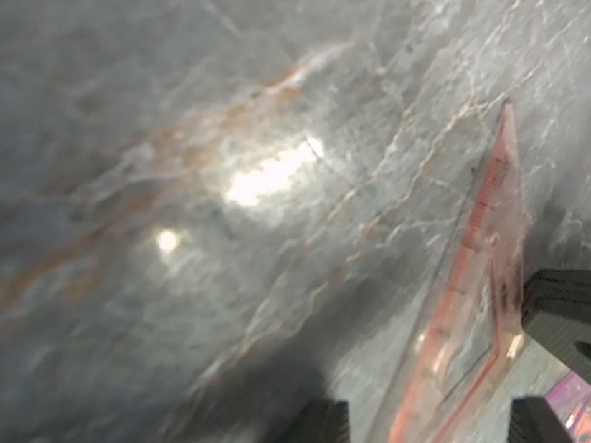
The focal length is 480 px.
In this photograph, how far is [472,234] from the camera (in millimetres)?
109

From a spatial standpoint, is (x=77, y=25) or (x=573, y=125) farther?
(x=573, y=125)

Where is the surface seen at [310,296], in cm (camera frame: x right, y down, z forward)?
(0.4, 1.2, 8.7)

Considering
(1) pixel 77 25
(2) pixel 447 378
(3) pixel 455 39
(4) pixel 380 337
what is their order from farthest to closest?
(2) pixel 447 378 → (4) pixel 380 337 → (3) pixel 455 39 → (1) pixel 77 25

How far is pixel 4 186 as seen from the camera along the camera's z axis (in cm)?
5.6

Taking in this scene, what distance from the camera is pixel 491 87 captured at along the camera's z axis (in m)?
0.09

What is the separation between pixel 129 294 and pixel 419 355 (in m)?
0.07

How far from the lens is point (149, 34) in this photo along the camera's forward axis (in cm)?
5.6

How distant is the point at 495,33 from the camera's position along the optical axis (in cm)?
8.8

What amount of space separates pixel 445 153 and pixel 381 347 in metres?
0.04

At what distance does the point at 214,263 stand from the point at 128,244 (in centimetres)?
1.2

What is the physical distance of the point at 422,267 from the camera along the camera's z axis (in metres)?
0.10

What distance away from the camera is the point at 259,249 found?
7.7 centimetres

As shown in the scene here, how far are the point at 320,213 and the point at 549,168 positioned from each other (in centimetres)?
7.9

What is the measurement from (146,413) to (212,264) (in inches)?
0.82

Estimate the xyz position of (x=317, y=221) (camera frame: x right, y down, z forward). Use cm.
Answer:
(0.4, 0.0, 8.1)

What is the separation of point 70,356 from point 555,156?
115mm

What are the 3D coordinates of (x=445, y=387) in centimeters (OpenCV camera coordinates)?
(4.0, 4.0, 12.6)

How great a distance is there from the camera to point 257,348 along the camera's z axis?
0.08 metres

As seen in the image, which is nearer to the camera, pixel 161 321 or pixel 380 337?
pixel 161 321

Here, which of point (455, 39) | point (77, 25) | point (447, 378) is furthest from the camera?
point (447, 378)

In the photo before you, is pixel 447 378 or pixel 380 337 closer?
pixel 380 337

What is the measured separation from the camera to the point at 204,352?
0.08 metres
